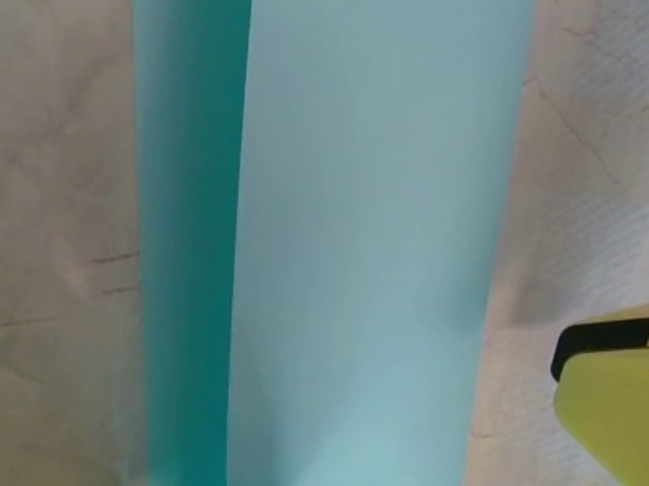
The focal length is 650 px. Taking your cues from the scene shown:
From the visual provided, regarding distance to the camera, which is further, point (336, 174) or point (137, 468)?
point (336, 174)

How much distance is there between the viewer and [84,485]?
0.267 feet

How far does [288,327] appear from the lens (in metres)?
0.11

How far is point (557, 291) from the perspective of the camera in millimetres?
216

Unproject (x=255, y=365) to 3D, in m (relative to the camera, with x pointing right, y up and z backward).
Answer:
(-0.011, -0.020, -0.103)

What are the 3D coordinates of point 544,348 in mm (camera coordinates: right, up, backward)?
(72, -35, -221)

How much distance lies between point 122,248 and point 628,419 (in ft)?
0.34

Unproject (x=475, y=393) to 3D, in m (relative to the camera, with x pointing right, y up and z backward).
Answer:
(0.041, -0.042, -0.184)

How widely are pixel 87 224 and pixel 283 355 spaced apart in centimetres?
4.6

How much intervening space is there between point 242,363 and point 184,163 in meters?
0.03

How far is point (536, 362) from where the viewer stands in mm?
219

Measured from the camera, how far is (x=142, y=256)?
0.264ft

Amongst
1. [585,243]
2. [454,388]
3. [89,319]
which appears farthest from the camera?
[585,243]

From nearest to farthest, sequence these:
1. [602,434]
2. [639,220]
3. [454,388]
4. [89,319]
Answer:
[89,319], [602,434], [454,388], [639,220]

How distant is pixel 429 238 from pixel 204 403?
63 millimetres

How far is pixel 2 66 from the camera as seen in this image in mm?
61

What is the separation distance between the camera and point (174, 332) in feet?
0.29

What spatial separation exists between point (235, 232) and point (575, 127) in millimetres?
130

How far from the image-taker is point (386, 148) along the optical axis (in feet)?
0.39

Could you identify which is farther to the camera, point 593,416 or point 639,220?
point 639,220

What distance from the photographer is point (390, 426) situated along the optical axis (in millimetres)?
146

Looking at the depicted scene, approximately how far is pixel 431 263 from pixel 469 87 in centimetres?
3.6

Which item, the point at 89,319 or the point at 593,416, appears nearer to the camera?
the point at 89,319
